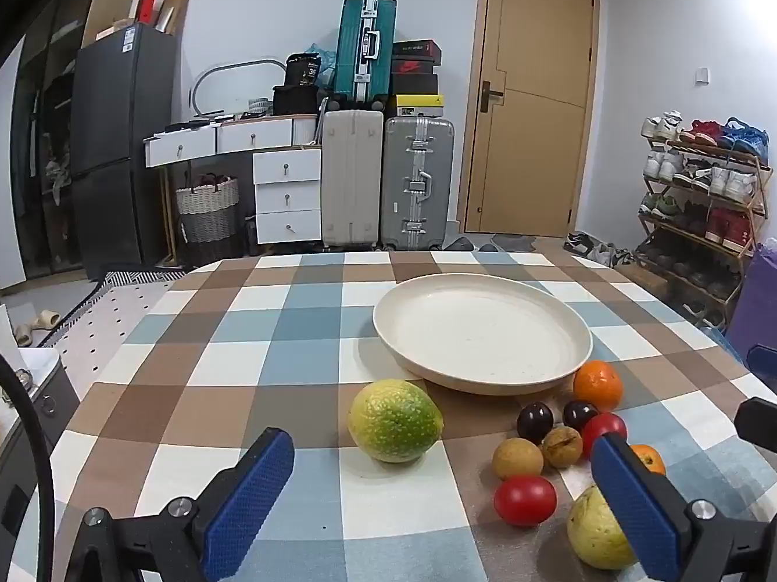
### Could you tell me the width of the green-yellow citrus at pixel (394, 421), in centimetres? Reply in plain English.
The width of the green-yellow citrus at pixel (394, 421) is 5.6cm.

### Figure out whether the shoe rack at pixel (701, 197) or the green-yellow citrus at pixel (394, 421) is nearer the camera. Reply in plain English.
Looking at the green-yellow citrus at pixel (394, 421) and the shoe rack at pixel (701, 197), the camera sits closer to the green-yellow citrus.

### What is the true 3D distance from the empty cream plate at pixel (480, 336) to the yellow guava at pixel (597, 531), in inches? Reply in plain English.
Between the empty cream plate at pixel (480, 336) and the yellow guava at pixel (597, 531), the distance is 9.9in.

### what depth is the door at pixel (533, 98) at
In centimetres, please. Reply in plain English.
In camera coordinates, the door at pixel (533, 98) has a depth of 227.1cm.

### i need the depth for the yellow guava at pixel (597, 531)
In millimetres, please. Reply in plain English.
The yellow guava at pixel (597, 531) is at a depth of 148mm.

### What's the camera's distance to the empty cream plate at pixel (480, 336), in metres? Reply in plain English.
The empty cream plate at pixel (480, 336) sits 0.378m from the camera.

